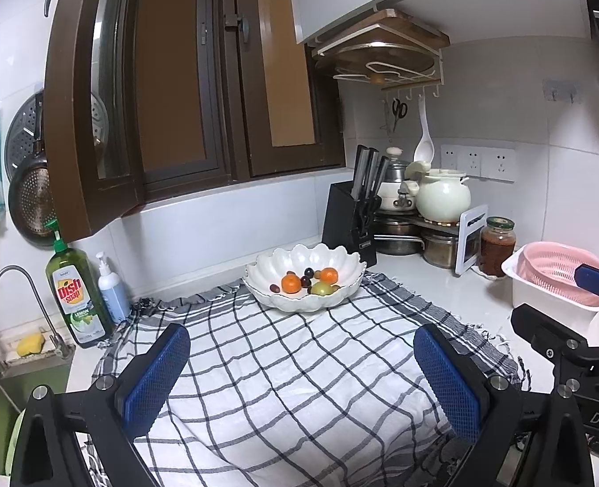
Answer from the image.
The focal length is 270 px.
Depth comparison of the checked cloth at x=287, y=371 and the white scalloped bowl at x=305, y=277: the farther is the white scalloped bowl.
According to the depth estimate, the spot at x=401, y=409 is 299 millimetres from the camera.
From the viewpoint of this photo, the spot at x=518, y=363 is 310 millimetres away.
